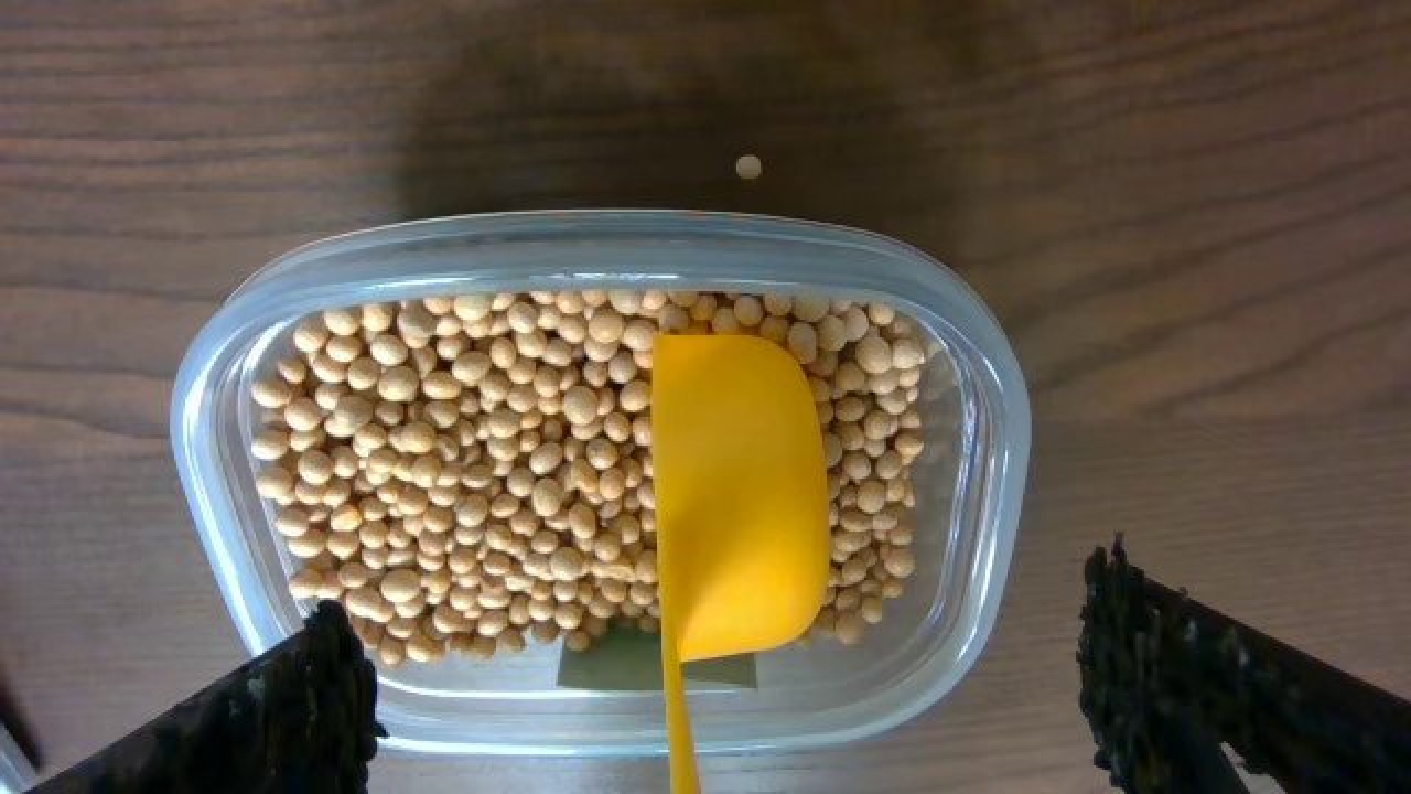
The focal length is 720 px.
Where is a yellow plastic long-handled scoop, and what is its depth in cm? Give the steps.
Pixel: (737, 440)
Edges: (660, 565), (827, 557)
Size in pixels = sqrt((827 - 660)**2 + (565 - 557)**2) = 167 px
Real size ~ 3.3 cm
Depth = focal length * real size / size in pixels = 720 * 3.3 / 167 = 14.2 cm
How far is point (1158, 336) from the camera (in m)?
0.200
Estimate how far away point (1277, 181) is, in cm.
18.3
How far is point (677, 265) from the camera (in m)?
0.121
